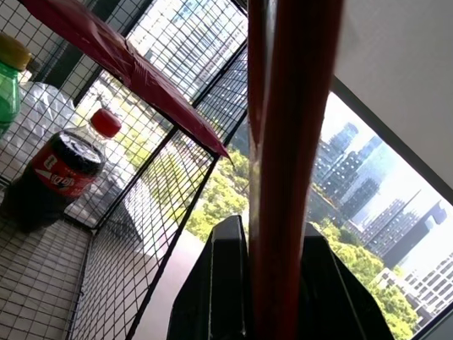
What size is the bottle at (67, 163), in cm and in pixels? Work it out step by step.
True span ≈ 15.3 cm
Edge pixels: (16, 222), (112, 113)
Span in pixels = √((112 - 16)² + (222 - 113)²) = 145 px
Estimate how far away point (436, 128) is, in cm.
76.9
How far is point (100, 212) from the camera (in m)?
0.454
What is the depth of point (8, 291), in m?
0.288
